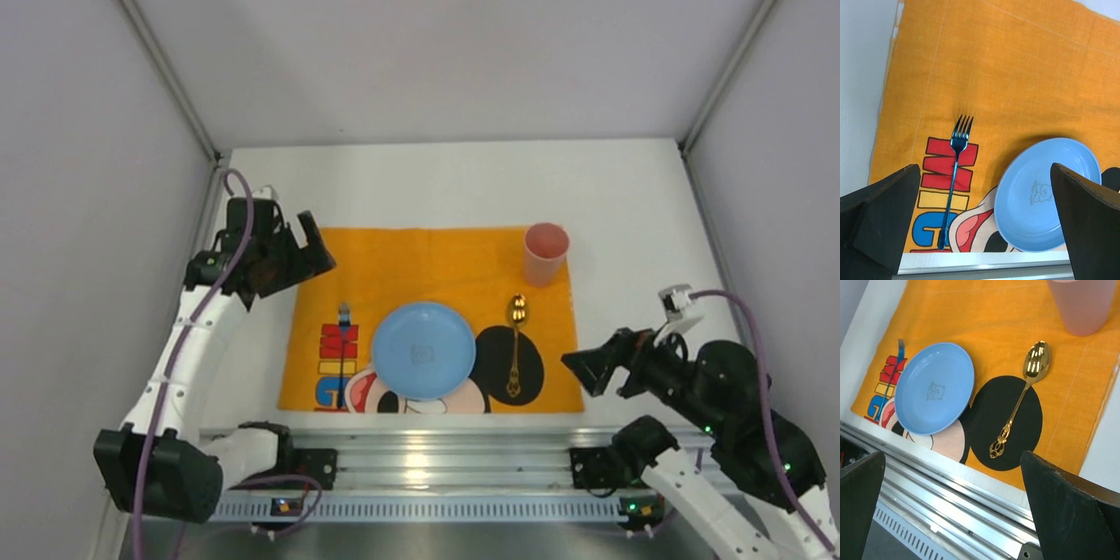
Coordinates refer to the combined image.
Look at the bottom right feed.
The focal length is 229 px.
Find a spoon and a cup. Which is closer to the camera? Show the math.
Spoon: at (1019, 402), depth ~ 38.2 cm
Cup: at (1080, 303), depth ~ 29.0 cm
Depths: 29.0 < 38.2
Closer: cup
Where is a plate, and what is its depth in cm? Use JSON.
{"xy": [934, 388], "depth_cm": 48.8}
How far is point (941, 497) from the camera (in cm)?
41.6
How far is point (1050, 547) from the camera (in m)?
0.104
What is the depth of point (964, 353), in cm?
44.2
